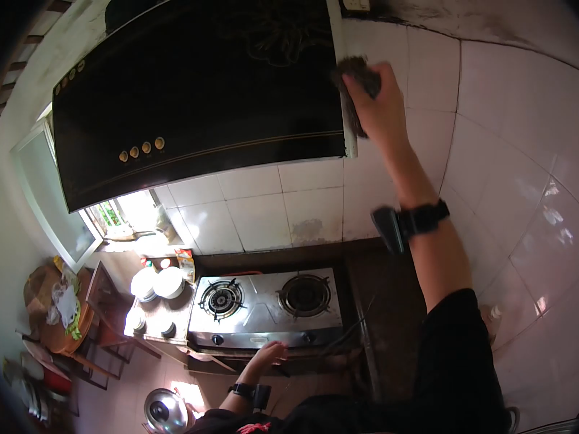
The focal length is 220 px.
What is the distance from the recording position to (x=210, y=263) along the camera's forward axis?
119.3cm

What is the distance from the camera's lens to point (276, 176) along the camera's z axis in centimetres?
87.5

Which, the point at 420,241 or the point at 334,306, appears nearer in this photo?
the point at 420,241

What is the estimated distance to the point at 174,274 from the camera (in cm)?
108.6

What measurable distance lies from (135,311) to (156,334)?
0.27 meters

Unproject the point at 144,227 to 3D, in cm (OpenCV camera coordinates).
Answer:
(-89.0, 5.6, 115.6)

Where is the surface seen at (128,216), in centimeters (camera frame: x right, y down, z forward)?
(-104.8, -1.2, 116.4)

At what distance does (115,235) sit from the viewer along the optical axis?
1.28m

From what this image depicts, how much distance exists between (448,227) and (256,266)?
1114 mm

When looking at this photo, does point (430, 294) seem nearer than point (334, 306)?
Yes

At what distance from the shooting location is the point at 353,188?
89.2cm

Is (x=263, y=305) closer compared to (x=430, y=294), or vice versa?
(x=430, y=294)

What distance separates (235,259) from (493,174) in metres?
1.28

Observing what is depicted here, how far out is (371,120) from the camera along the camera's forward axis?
0.26 meters

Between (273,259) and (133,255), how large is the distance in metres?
1.00

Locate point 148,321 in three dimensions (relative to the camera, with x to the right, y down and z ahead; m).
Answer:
(-0.777, 0.554, 0.935)

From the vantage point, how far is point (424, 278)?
268 mm

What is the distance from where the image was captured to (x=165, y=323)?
0.91 meters

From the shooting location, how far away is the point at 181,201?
37.20 inches

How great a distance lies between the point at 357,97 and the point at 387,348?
879mm

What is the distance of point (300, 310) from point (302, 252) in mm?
333
